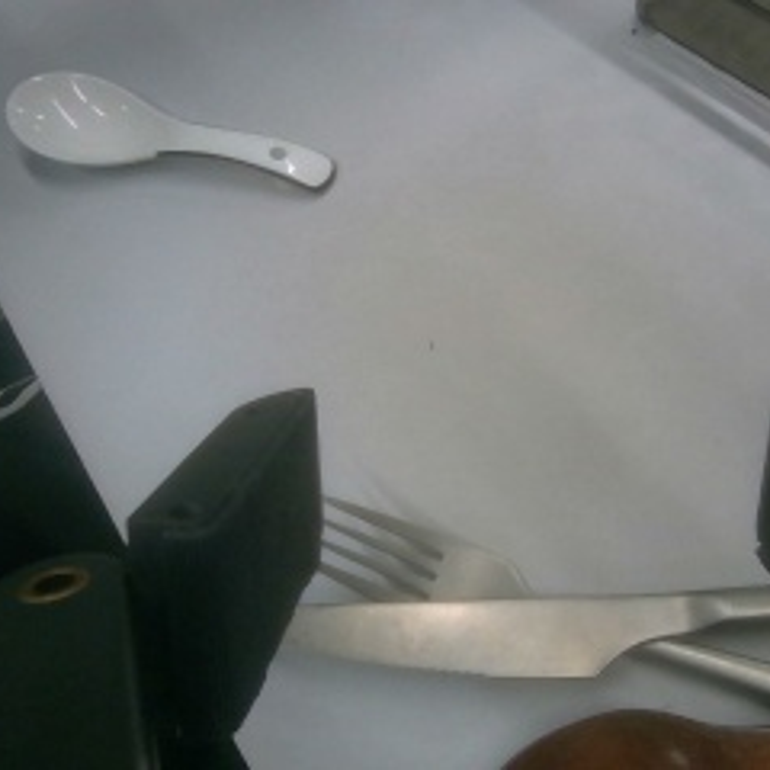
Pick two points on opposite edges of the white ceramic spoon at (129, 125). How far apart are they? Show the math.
Physical span ≈ 12.6 cm
Opposite edges: (6, 108), (315, 152)
Span in the image = √((315 - 6)² + (152 - 108)²) = 312 px
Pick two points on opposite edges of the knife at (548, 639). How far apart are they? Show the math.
Physical span ≈ 1.8 cm
Opposite edges: (547, 602), (550, 676)
Span in the image = √((550 - 547)² + (676 - 602)²) = 74 px
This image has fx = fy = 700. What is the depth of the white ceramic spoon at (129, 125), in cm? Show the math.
Distance from the camera = focal length × physical span / span in the image = 700 × 12.6 / 312 = 28.3 cm
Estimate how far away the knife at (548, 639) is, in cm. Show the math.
Distance from the camera = focal length × physical span / span in the image = 700 × 1.8 / 74 = 17.0 cm
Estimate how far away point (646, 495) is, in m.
0.197
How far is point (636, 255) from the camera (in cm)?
23.3
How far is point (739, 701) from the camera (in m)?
0.170
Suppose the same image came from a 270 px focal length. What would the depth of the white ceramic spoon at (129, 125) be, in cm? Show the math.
Distance from the camera = focal length × physical span / span in the image = 270 × 12.6 / 312 = 10.9 cm
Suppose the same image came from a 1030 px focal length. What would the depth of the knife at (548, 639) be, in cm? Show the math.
Distance from the camera = focal length × physical span / span in the image = 1030 × 1.8 / 74 = 25.1 cm
